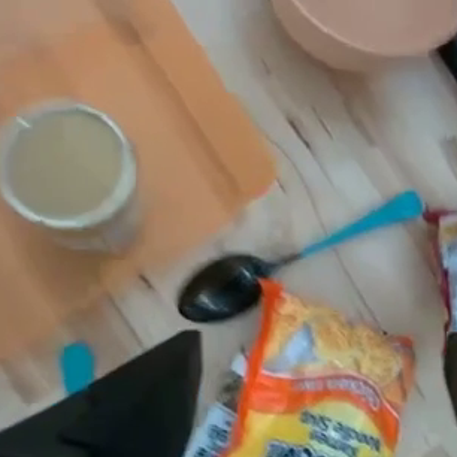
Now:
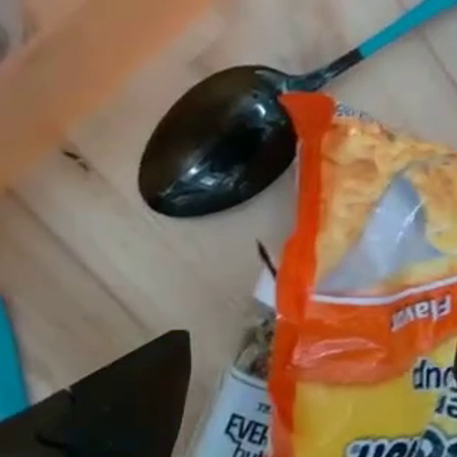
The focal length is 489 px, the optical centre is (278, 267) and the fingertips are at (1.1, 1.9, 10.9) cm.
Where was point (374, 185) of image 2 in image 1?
[294, 326]
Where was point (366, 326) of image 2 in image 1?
[283, 388]
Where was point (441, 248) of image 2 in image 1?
[321, 358]
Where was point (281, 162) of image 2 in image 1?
[252, 302]
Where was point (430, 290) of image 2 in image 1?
[314, 376]
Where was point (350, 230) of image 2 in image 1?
[280, 344]
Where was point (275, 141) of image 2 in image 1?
[251, 291]
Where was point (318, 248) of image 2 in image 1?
[266, 349]
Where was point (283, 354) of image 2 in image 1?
[244, 395]
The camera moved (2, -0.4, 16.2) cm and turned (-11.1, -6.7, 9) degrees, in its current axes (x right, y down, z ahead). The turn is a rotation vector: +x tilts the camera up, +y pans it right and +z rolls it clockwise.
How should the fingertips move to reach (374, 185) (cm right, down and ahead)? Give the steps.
Match in image 1: (294, 326)
Lens distortion: small
With the camera's turn undone = (294, 326) rotated by (11.1, 6.7, -9) degrees = (353, 224)
Disparity in y = 224 - 185 = 39 px
Pixels from centre = 224 - 267 = -43 px
Depth = (focal length · move down - pixels from centre · move ahead) / disparity = (489 · (-0.4) - (-43) · 16.2) / 39 = (-195.6 - (-696.6)) / 39 = 501 / 39 = 12.8 cm
Right of the camera = (x - centre x) · depth / focal length = (374 - 278) · 12.8 / 489 = 2.5 cm
Down from the camera = (y - centre y) · depth / focal length = (185 - 267) · 12.8 / 489 = -2.1 cm
From the fingertips = (right, down, depth) - fingertips = (2.5, -2.1, 12.8) - (1.1, 1.9, 10.9) = (1.4, -4.0, 1.9) cm
Between the fingers? no
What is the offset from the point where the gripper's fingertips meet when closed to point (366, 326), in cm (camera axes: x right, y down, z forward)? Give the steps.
Match in image 1: (283, 388)
Lens distortion: too large to triangulate
Depth by eye ≈ 12.4 cm
Right of the camera = (x - centre x) · depth / focal length = (366 - 278) · 12.4 / 489 = 2.2 cm
Down from the camera = (y - centre y) · depth / focal length = (326 - 267) · 12.4 / 489 = 1.5 cm
From the fingertips = (right, down, depth) - fingertips = (2.2, 1.5, 12.4) - (1.1, 1.9, 10.9) = (1.1, -0.4, 1.5) cm
Between the fingers? no
